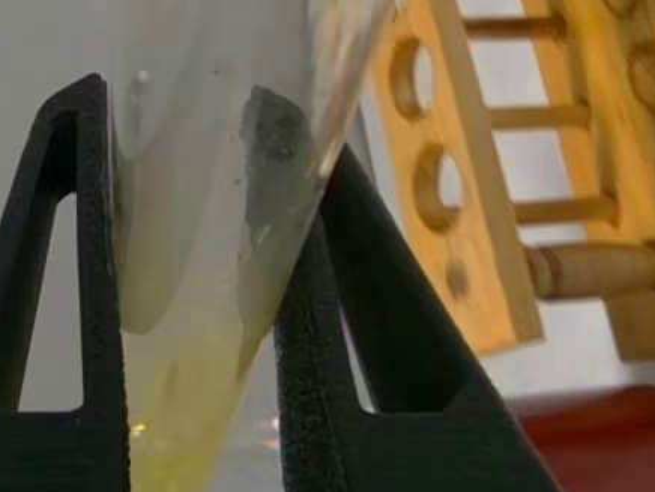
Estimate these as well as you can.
Q1. Say which is more distant from the camera: the spot at (485, 258) or the spot at (501, 373).
A1. Looks like the spot at (501, 373).

Q2. What's the distance to the spot at (568, 83) from the camera position? Give it in cm. A rough figure will do.
A2. That's 33 centimeters.

Q3. Tell me if the spot at (637, 376) is farther away than the spot at (442, 6).
A3. yes

Q4. So how far away from us is the spot at (610, 340) in this picture? Give it in cm. A rough figure will do.
A4. Depth: 34 centimeters.

Q5. Checking: how far is the spot at (583, 91) from my camera right now? Give it in cm. A rough figure will do.
A5. I'd estimate 32 centimeters.

